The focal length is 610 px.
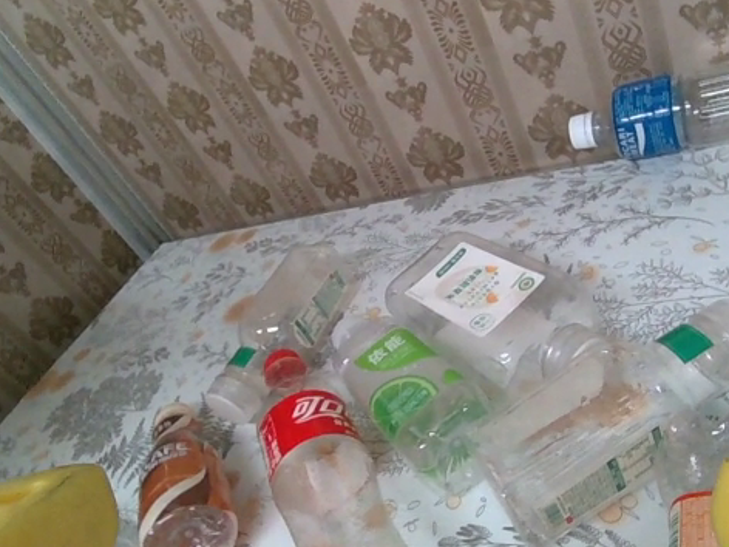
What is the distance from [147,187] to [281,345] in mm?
504

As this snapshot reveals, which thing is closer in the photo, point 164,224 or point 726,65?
point 726,65

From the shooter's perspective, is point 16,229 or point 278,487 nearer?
point 278,487

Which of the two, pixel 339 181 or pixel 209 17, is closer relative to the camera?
pixel 209 17

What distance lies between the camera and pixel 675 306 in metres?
0.376

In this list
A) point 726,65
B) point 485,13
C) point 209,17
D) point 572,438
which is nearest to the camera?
point 572,438

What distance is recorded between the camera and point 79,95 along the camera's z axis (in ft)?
2.632

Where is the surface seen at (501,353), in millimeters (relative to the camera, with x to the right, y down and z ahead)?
(80, 47, 350)

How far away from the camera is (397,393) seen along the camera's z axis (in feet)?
1.171

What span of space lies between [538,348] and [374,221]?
1.080ft

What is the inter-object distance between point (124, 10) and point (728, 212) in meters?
0.638

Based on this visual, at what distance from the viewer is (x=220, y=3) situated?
621 mm

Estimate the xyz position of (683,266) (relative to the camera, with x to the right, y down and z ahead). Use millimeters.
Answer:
(218, -5, 397)

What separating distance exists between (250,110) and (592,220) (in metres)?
0.417

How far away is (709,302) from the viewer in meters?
0.366

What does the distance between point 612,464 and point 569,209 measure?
0.897 ft

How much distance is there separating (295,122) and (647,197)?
1.300 ft

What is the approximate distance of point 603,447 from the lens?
274 millimetres

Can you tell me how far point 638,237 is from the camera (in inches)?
17.30

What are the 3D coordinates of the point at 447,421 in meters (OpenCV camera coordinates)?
(0.045, 0.080, 0.328)

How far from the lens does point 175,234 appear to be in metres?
0.937

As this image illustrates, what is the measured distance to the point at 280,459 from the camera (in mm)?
360

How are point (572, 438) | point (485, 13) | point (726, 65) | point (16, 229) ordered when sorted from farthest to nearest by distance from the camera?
point (16, 229) → point (485, 13) → point (726, 65) → point (572, 438)
